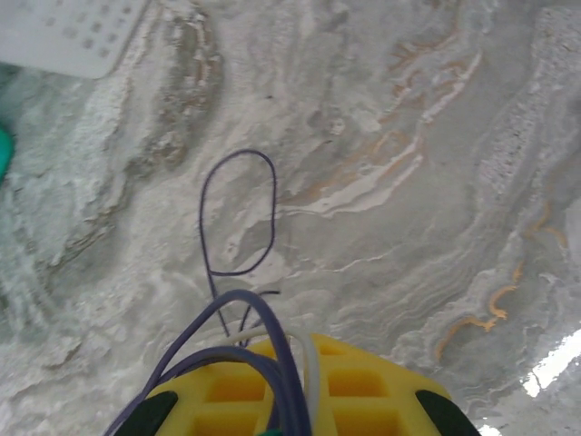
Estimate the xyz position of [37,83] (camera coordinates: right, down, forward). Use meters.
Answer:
(-0.198, -0.105, 0.273)

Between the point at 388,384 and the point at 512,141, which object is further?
the point at 512,141

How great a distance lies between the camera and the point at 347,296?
7.15 inches

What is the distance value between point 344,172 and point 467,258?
73mm

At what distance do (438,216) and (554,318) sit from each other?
0.064 m

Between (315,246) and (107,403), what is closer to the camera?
(315,246)

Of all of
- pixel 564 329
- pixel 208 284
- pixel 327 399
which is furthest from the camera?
pixel 208 284

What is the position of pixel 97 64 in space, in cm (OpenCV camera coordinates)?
(-13.6, -10.8, 24.6)

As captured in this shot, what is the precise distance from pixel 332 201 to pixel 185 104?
0.116 m

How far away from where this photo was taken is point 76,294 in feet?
0.796

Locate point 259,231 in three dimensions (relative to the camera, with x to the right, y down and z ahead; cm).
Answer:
(-1.8, 0.7, 20.1)

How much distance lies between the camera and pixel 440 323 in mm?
166

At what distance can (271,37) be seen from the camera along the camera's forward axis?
0.683 feet

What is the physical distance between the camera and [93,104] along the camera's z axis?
251 millimetres

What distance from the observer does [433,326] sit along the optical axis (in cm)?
16.7

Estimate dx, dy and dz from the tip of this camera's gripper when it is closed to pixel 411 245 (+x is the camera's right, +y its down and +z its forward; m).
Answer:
(0.058, -0.022, 0.080)

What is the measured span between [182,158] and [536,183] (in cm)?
19.1

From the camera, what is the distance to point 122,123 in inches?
9.50

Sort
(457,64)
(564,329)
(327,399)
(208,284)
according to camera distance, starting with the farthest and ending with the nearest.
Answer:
(208,284)
(457,64)
(564,329)
(327,399)

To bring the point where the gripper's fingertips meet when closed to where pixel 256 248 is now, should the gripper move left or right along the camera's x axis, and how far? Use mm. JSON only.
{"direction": "left", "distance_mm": 21}

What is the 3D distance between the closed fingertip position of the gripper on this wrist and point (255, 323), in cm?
10.5

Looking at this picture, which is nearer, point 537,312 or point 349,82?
point 537,312

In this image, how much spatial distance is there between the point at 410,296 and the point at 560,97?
0.112 meters

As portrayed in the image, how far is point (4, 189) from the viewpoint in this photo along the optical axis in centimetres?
27.6

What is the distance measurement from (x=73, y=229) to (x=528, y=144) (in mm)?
280

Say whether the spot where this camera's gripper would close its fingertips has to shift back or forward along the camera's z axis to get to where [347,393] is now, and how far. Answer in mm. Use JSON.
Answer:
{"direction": "back", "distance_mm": 20}

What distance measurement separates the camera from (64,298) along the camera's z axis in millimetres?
246
